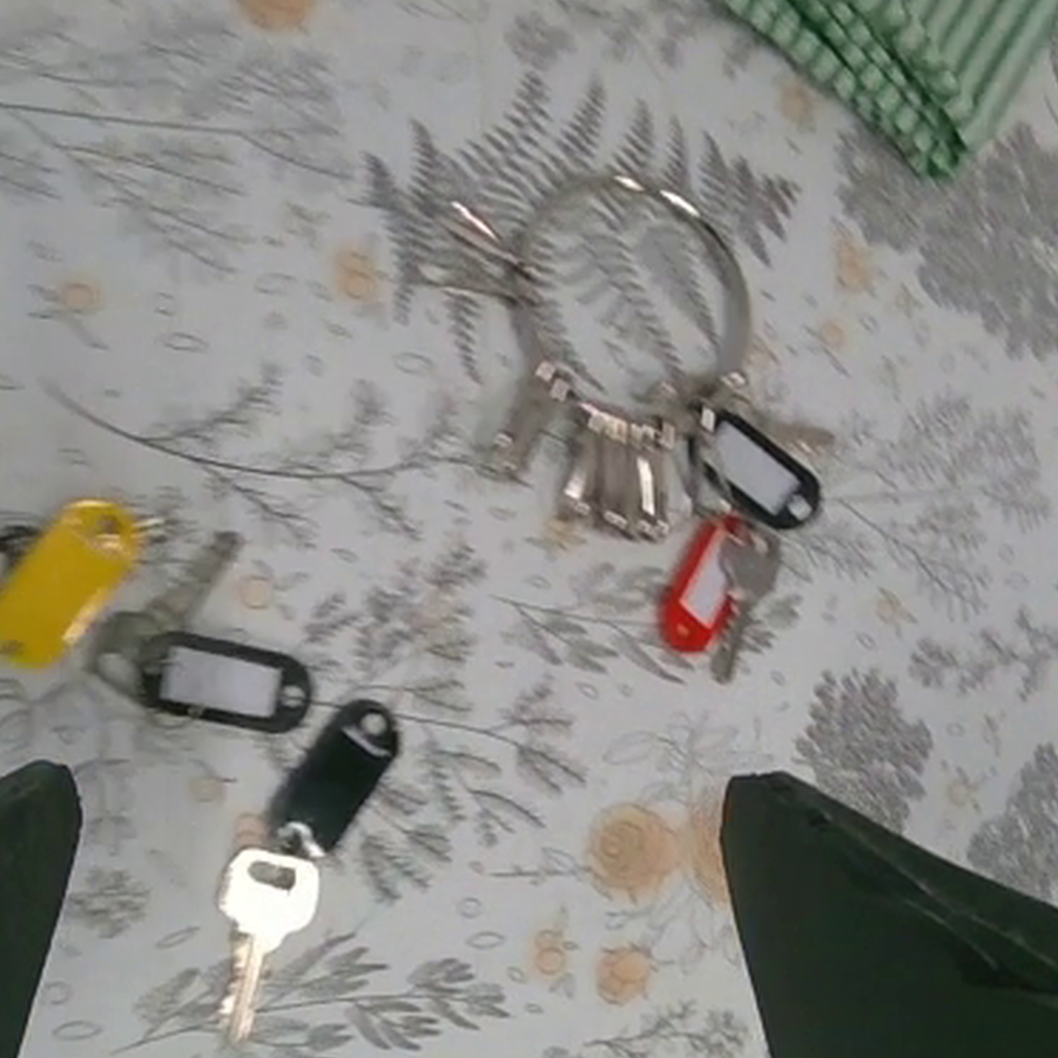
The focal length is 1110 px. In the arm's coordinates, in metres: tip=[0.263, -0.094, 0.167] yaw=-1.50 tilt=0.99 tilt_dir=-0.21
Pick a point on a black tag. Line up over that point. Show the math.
Black tag: pixel (348, 755)
Where the gripper would land: (177, 756)
Gap right in the image ≈ 0.046 m
Gap up in the image ≈ 0.000 m
Image right, in the arm's axes = (cos(yaw), sin(yaw)) = (cos(-1.50), sin(-1.50)) = (0.071, -0.997)
Image up, in the arm's axes = (-sin(yaw), cos(yaw)) = (0.997, 0.071)
Move = gap right · image right + gap up · image up = 0.046 · (0.071, -0.997) + 0.000 · (0.997, 0.071) = (0.003, -0.046) m
Target = tip + move = (0.263, -0.094) + (0.003, -0.046) = (0.266, -0.140) m
Distance to move = √(0.003² + (-0.046)²) = 0.046 m
Lined up already (within 0.02 m)? 0.046 ≥ 0.02, so no
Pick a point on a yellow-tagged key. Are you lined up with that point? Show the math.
Yellow-tagged key: pixel (46, 604)
Where the gripper would land: (177, 756)
Gap right in the image ≈ -0.034 m
Gap up in the image ≈ 0.039 m
Image right, in the arm's axes = (cos(yaw), sin(yaw)) = (cos(-1.50), sin(-1.50)) = (0.071, -0.997)
Image up, in the arm's axes = (-sin(yaw), cos(yaw)) = (0.997, 0.071)
Move = gap right · image right + gap up · image up = -0.034 · (0.071, -0.997) + 0.039 · (0.997, 0.071) = (0.036, 0.037) m
Target = tip + move = (0.263, -0.094) + (0.036, 0.037) = (0.299, -0.057) m
Distance to move = √(0.036² + 0.037²) = 0.052 m
Lined up (within 0.02 m)? 0.052 ≥ 0.02, so no
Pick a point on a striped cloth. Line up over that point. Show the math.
Striped cloth: pixel (922, 44)
Where the gripper would land: (177, 756)
Gap right in the image ≈ 0.230 m
Gap up in the image ≈ 0.229 m
Image right, in the arm's axes = (cos(yaw), sin(yaw)) = (cos(-1.50), sin(-1.50)) = (0.071, -0.997)
Image up, in the arm's axes = (-sin(yaw), cos(yaw)) = (0.997, 0.071)
Move = gap right · image right + gap up · image up = 0.230 · (0.071, -0.997) + 0.229 · (0.997, 0.071) = (0.245, -0.213) m
Target = tip + move = (0.263, -0.094) + (0.245, -0.213) = (0.508, -0.307) m
Distance to move = √(0.245² + (-0.213)²) = 0.325 m
Lined up already (within 0.02 m)? 0.325 ≥ 0.02, so no
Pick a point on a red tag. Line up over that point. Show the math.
Red tag: pixel (695, 610)
Where the gripper would land: (177, 756)
Gap right in the image ≈ 0.162 m
Gap up in the image ≈ 0.045 m
Image right, in the arm's axes = (cos(yaw), sin(yaw)) = (cos(-1.50), sin(-1.50)) = (0.071, -0.997)
Image up, in the arm's axes = (-sin(yaw), cos(yaw)) = (0.997, 0.071)
Move = gap right · image right + gap up · image up = 0.162 · (0.071, -0.997) + 0.045 · (0.997, 0.071) = (0.056, -0.158) m
Target = tip + move = (0.263, -0.094) + (0.056, -0.158) = (0.319, -0.252) m
Distance to move = √(0.056² + (-0.158)²) = 0.168 m
Lined up already (within 0.02 m)? 0.168 ≥ 0.02, so no
